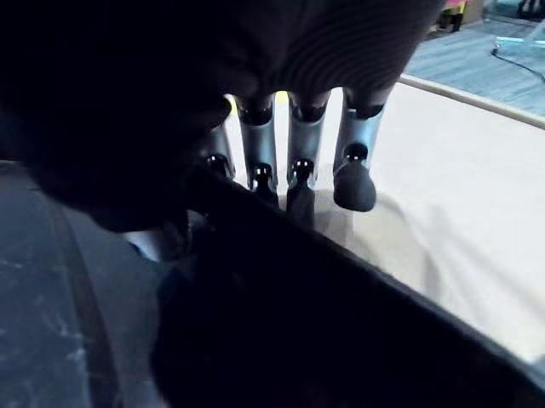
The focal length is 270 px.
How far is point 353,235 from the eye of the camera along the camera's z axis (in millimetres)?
117

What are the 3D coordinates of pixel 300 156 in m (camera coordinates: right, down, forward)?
(0.019, -0.029, 0.129)

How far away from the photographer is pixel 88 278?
0.390 feet

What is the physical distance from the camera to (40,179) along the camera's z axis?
0.241ft

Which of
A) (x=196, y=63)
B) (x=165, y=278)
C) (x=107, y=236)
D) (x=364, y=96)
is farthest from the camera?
(x=107, y=236)

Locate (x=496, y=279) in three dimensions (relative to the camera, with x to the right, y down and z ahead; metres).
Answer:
(0.079, 0.021, 0.089)

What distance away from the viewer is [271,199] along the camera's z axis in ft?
0.396

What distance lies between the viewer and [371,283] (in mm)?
79

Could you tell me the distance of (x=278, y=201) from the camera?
0.421 ft

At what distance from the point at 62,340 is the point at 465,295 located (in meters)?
0.139

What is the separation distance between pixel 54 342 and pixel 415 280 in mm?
129

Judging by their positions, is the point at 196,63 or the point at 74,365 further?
the point at 74,365

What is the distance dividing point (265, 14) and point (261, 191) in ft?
0.228

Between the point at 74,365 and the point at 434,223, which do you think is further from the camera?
the point at 434,223

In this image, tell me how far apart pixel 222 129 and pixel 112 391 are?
0.339 ft

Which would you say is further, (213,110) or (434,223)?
(434,223)

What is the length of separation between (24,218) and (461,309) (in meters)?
0.215

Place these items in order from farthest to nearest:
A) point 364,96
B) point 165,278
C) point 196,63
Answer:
1. point 165,278
2. point 364,96
3. point 196,63

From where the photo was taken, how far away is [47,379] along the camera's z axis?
0.087 metres

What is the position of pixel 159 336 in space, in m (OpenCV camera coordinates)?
(-0.035, 0.042, 0.095)

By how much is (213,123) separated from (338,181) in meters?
0.060

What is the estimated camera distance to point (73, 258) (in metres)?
0.124

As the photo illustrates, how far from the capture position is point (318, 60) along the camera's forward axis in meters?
0.072
